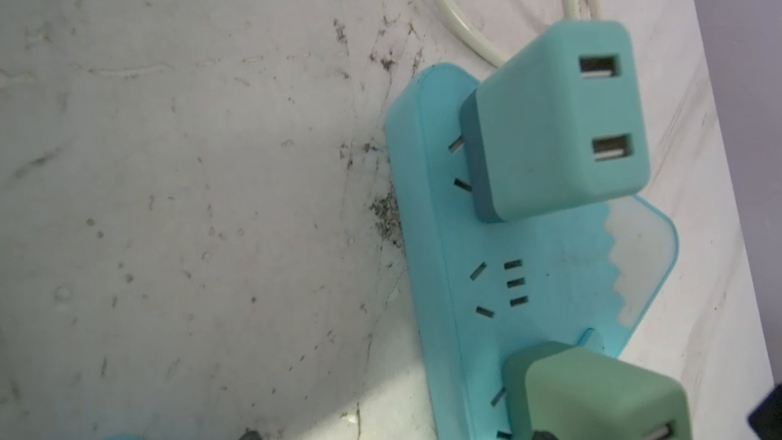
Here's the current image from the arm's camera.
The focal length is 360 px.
Scanning this photo from bottom to top, which of the green block adapter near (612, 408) or the teal socket block near (552, 124) do you reach last? the teal socket block
Measuring in pixels up from the bottom edge of the photo, is the green block adapter at a lesser height than the teal socket block near (552, 124)? yes
Rotating the image by a half turn, which half holds the green block adapter, left or right? left
Which half of the photo could be discarded by mistake without losing the teal socket block near (552, 124), right or left? left
